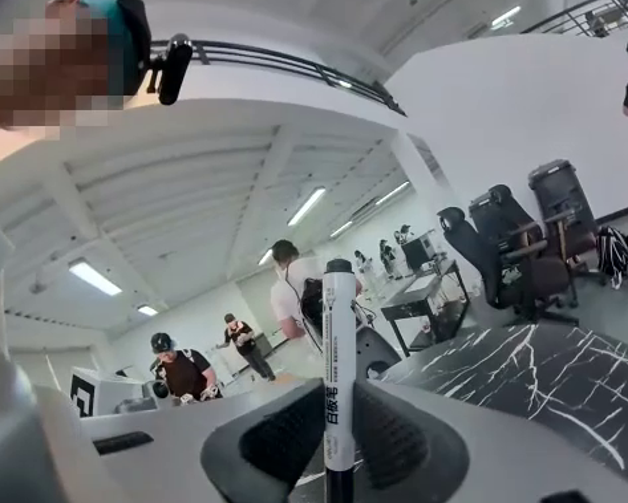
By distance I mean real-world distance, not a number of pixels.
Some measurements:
distance from the spot at (485, 264) to the spot at (445, 106): 3.10 m
straight-line distance the spot at (222, 372) to the spot at (298, 203): 4.98 m
the spot at (175, 145) z-depth: 1.52 m
the spot at (445, 106) vs the spot at (444, 319) farther: the spot at (445, 106)
